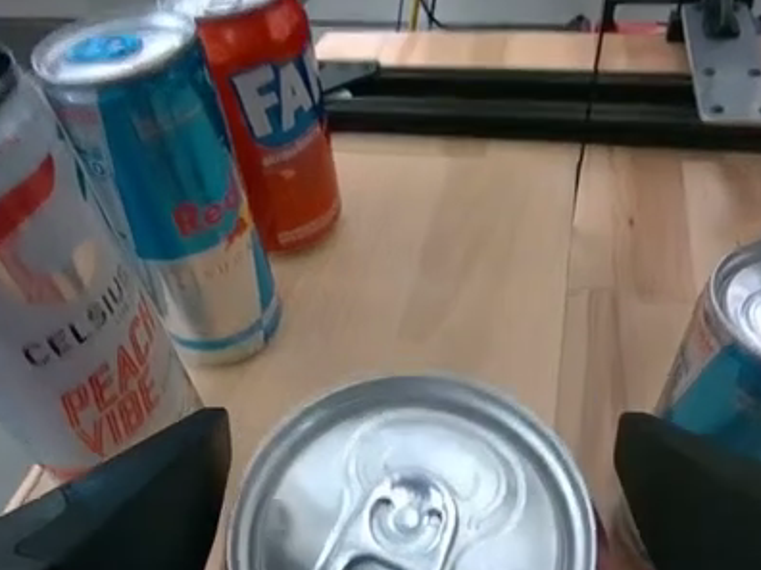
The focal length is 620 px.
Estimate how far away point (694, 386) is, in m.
0.17
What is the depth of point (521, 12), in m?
2.61
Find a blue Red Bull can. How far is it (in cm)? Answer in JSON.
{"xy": [181, 189], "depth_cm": 21.1}
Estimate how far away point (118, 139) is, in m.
0.19
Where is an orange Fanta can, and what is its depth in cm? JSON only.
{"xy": [268, 119], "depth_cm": 26.4}
